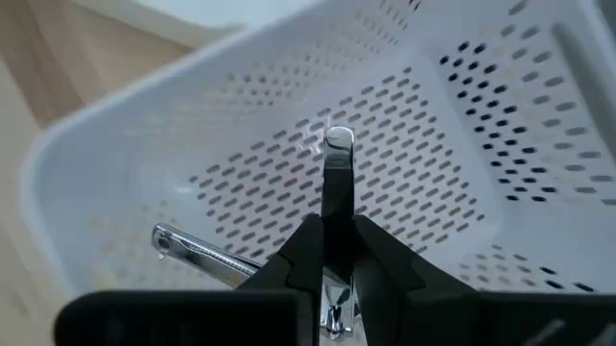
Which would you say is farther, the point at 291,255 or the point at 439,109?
the point at 439,109

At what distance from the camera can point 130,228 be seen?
0.184 metres

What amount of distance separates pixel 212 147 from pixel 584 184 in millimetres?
190

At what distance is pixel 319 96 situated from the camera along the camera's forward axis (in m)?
0.187

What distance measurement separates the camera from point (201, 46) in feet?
0.608

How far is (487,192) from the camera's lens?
19.3cm

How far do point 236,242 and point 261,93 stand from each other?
89 millimetres

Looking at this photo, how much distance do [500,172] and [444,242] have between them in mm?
54

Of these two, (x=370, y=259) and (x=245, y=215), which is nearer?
(x=370, y=259)

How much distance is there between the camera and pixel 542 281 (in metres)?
0.151

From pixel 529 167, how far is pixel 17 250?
0.295 metres

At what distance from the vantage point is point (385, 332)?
0.229ft

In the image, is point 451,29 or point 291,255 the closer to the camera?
point 291,255

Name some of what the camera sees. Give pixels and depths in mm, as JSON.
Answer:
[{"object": "slim silvery tube", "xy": [337, 183], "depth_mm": 101}]

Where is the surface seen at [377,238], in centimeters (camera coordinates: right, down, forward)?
(1.9, 1.7, 8.4)

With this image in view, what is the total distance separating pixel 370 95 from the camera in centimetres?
18.9

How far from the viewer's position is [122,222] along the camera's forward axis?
0.601 feet

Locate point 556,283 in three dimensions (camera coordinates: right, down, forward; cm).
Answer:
(11.8, 5.2, 14.7)
